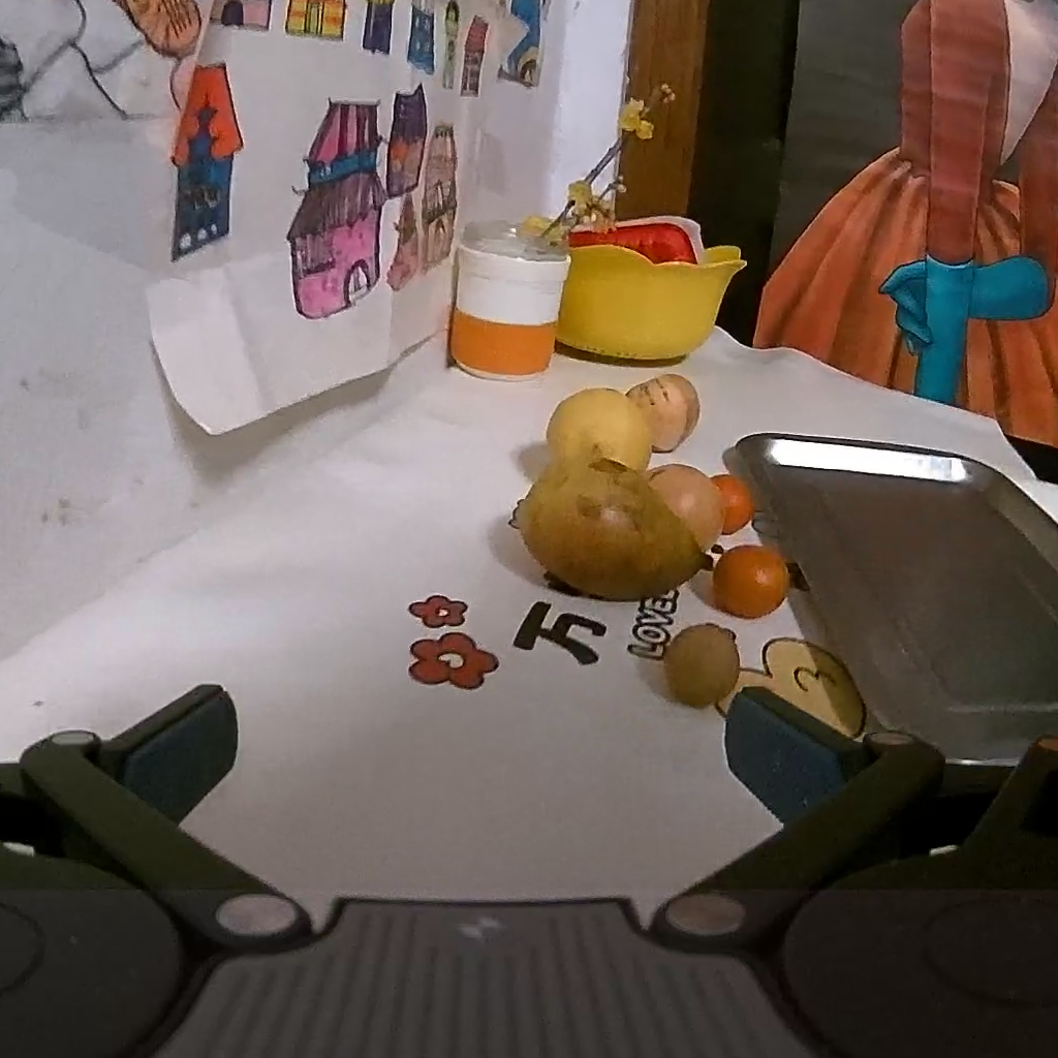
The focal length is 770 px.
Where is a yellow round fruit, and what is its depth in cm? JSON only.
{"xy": [599, 429], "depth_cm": 36.7}
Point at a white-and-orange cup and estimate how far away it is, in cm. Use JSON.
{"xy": [508, 313], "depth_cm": 53.9}
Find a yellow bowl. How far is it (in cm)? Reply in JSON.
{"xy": [651, 303], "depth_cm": 58.4}
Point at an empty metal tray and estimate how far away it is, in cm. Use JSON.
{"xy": [961, 597], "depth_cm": 33.0}
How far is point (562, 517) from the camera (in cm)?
29.1
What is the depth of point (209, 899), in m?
0.061
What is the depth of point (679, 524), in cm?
30.3
